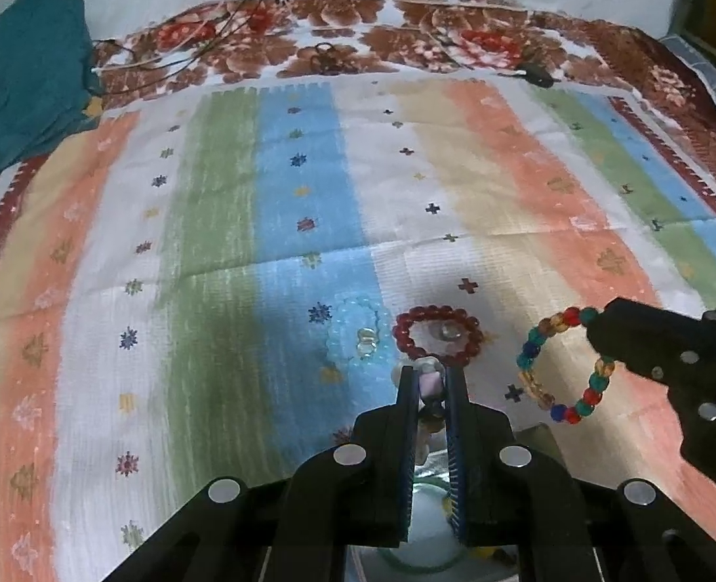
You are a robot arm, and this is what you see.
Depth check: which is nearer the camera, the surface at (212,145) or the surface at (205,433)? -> surface at (205,433)
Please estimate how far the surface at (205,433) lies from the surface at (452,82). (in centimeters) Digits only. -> 66.8
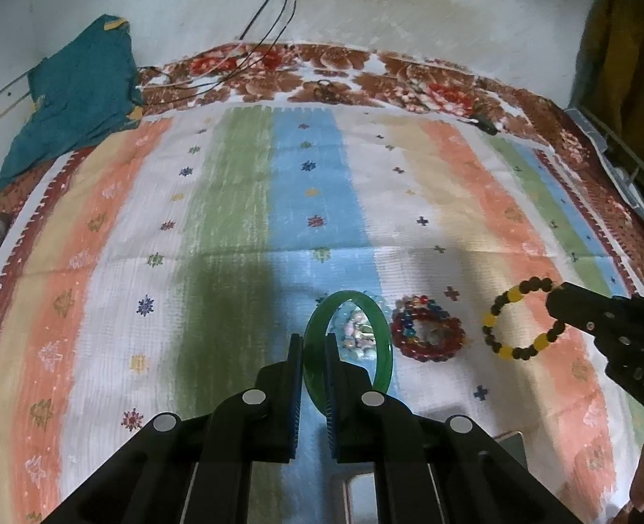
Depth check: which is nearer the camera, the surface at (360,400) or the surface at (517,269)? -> surface at (360,400)
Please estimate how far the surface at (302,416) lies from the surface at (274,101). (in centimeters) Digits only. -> 60.2
